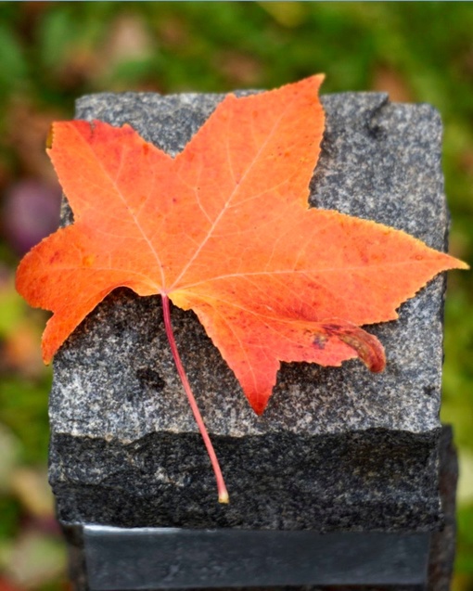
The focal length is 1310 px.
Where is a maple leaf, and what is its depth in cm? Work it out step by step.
Position in the image: (224, 239)
Edges: (72, 206), (466, 265)
Apparent span = sqrt((466 - 72)^2 + (265 - 206)^2) = 398 px
True span: about 11.9 cm
Distance from the camera = focal length * true span / apparent span = 1310 * 11.9 / 398 = 39.2 cm
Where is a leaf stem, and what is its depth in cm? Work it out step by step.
Position in the image: (193, 404)
Edges: (161, 295), (226, 501)
Apparent span = sqrt((226 - 161)^2 + (501 - 295)^2) = 216 px
True span: about 6.0 cm
Distance from the camera = focal length * true span / apparent span = 1310 * 6.0 / 216 = 36.4 cm
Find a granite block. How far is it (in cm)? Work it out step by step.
Position in the image: (309, 408)
Edges: (149, 523), (439, 119)
Apparent span = sqrt((439 - 149)^2 + (523 - 119)^2) = 497 px
True span: about 14.9 cm
Distance from the camera = focal length * true span / apparent span = 1310 * 14.9 / 497 = 39.3 cm
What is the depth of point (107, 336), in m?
0.395
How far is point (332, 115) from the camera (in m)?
0.444
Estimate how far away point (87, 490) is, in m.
0.393
